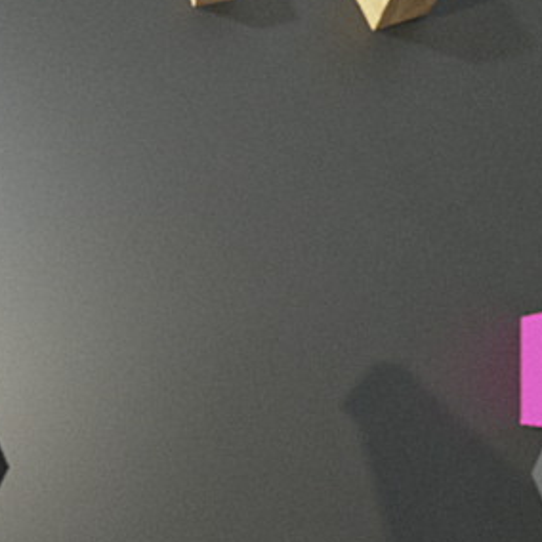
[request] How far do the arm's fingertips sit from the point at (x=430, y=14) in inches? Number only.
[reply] 9.8
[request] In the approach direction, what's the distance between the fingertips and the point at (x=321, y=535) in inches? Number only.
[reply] 1.9
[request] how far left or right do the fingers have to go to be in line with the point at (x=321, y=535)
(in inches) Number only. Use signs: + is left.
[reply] -0.7
